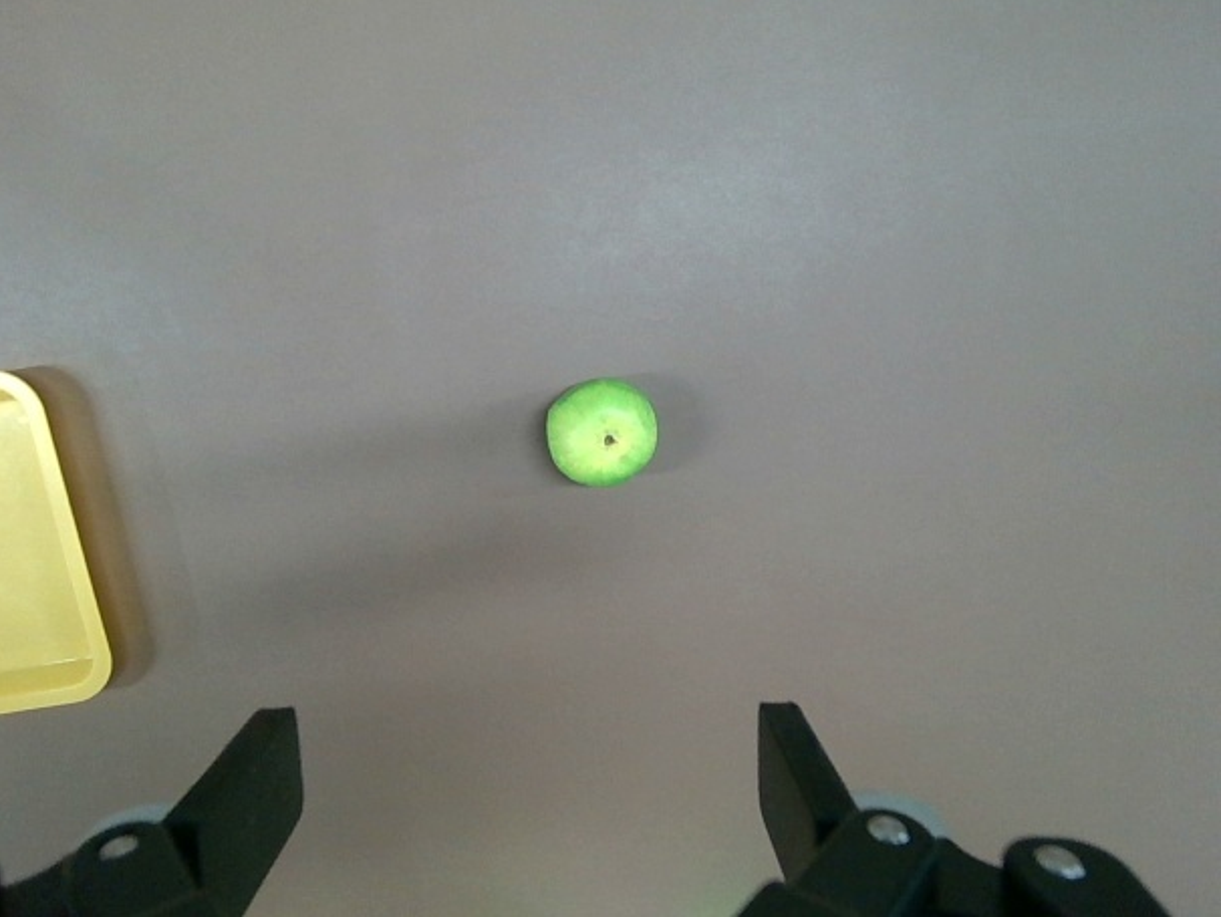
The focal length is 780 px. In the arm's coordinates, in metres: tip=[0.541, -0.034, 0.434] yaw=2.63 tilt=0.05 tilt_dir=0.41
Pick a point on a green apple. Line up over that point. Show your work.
Green apple: pixel (601, 428)
Where the gripper would land: (576, 438)
Gap right in the picture: about 0.017 m
Gap up in the picture: about 0.007 m
Picture right, in the arm's axes = (cos(yaw), sin(yaw)) = (cos(2.63), sin(2.63)) = (-0.872, 0.490)
Picture up, in the arm's axes = (-sin(yaw), cos(yaw)) = (-0.490, -0.872)
Move = gap right * picture right + gap up * picture up = 0.017 * (-0.872, 0.490) + 0.007 * (-0.490, -0.872) = (-0.018, 0.002) m
New position = tip + move = (0.541, -0.034) + (-0.018, 0.002) = (0.523, -0.032) m
Length of the move = sqrt((-0.018)^2 + 0.002^2) = 0.018 m
Lined up before moving (within 0.02 m)? 0.018 < 0.02, so yes
